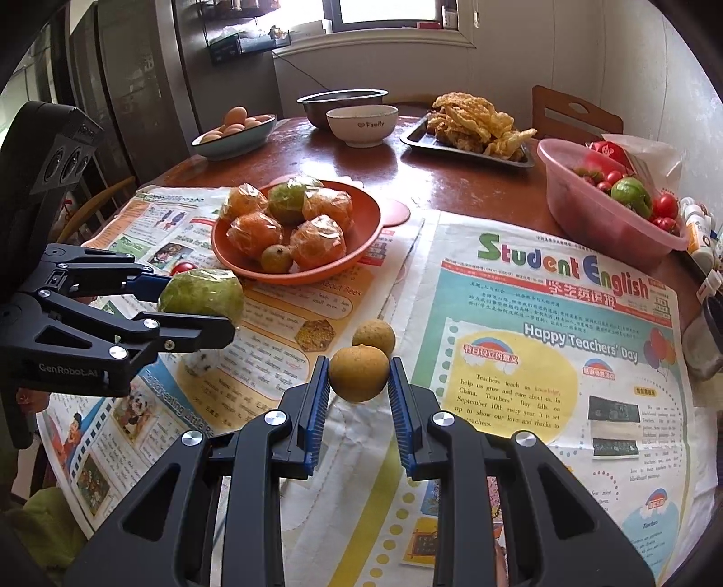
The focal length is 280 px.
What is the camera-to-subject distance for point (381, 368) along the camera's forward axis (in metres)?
0.110

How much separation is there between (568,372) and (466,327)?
76mm

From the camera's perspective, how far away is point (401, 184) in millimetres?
294

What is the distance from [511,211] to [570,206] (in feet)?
0.225

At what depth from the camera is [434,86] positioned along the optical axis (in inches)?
35.37

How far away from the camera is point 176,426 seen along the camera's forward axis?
128 millimetres

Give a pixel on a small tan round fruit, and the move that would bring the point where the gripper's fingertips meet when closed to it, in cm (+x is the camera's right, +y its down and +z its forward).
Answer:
(359,373), offset (-0.1, -0.7, -2.2)

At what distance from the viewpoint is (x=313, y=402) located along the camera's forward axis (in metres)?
0.089

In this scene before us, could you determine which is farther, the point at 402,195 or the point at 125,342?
the point at 402,195

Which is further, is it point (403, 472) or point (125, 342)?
point (403, 472)

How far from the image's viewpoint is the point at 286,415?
0.257 feet

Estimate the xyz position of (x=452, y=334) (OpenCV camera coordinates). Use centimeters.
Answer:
(5.7, 2.2, 16.0)

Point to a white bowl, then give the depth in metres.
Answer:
(361,124), 0.341 metres

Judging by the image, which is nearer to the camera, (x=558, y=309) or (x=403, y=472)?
(x=403, y=472)

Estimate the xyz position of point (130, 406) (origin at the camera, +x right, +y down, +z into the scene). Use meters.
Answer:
(-0.160, 0.076, 0.134)

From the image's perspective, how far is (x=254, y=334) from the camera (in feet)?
0.562

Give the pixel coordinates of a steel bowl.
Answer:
[341, 98]

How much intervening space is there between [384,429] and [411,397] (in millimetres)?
49

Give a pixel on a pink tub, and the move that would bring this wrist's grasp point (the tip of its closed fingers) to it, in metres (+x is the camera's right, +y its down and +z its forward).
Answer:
(582, 211), offset (0.201, -0.114, 0.051)

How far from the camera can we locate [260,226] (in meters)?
0.194

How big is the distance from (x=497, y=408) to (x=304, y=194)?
206 mm
